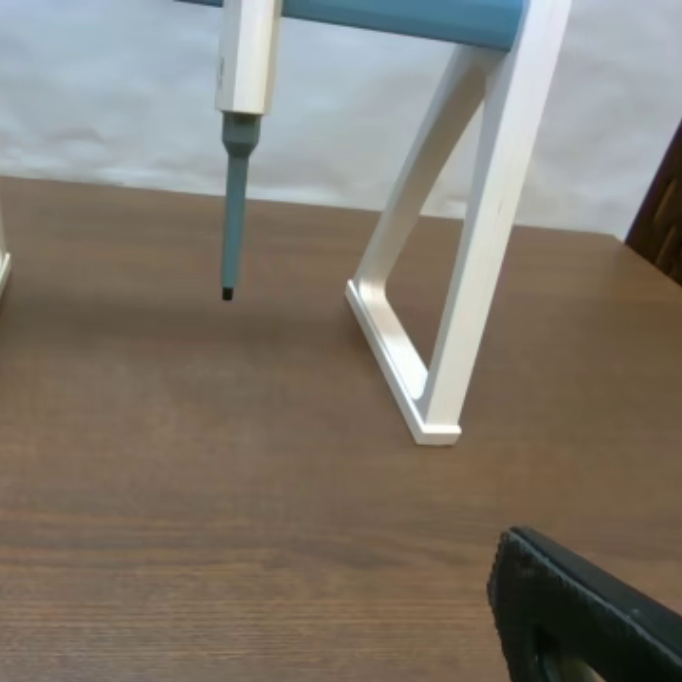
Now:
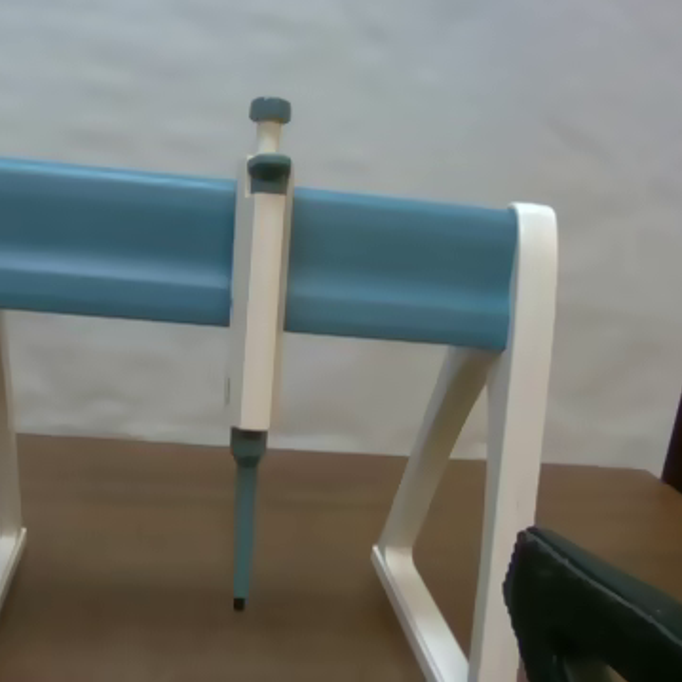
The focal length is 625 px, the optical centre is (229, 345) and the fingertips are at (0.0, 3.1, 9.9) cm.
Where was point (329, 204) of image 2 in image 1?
out of view
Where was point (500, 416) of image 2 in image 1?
[492, 132]
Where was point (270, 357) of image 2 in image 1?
[268, 31]
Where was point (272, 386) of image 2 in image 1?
[268, 66]
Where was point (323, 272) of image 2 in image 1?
out of view
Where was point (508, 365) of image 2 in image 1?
[510, 70]
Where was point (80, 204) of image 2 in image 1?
out of view
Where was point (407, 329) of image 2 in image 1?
[414, 21]
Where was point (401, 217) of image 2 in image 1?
out of view
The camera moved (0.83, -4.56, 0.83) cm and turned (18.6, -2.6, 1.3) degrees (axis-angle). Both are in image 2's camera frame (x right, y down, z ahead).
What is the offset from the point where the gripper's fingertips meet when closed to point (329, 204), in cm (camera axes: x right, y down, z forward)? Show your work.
In image 1: out of view, so can't triangulate
Depth by eye: about 28.9 cm
Right of the camera = (x - centre x) * depth / focal length = (329 - 229) * 28.9 / 625 = 4.6 cm
Down from the camera = (y - centre y) * depth / focal length = (204 - 345) * 28.9 / 625 = -6.5 cm
Offset = (right, down, depth) - fingertips = (4.6, -6.5, 28.9) - (0.0, 3.1, 9.9) = (4.6, -9.6, 19.0) cm
If I closed now, would that point be between the fingertips? no
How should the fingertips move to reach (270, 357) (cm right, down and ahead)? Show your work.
In image 1: (268, 31)
Lens distortion: small
Corrected for the turn = (268, 31) rotated by (-18.6, 2.6, -1.3) degrees = (287, 255)
Disparity in y = 255 - 357 = -102 px
Pixels from centre = 255 - 345 = -90 px
Depth = (focal length * move down - pixels from centre * move ahead) / disparity = (625 * (-4.56) - (-90) * 0.83) / (-102) = (-2850 - (-74.7)) / (-102) = -2775.3 / (-102) = 27.2 cm
Right of the camera = (x - centre x) * depth / focal length = (270 - 229) * 27.2 / 625 = 1.8 cm
Down from the camera = (y - centre y) * depth / focal length = (357 - 345) * 27.2 / 625 = 0.5 cm
Offset = (right, down, depth) - fingertips = (1.8, 0.5, 27.2) - (0.0, 3.1, 9.9) = (1.8, -2.6, 17.3) cm
If I closed now, would that point be between the fingertips? no
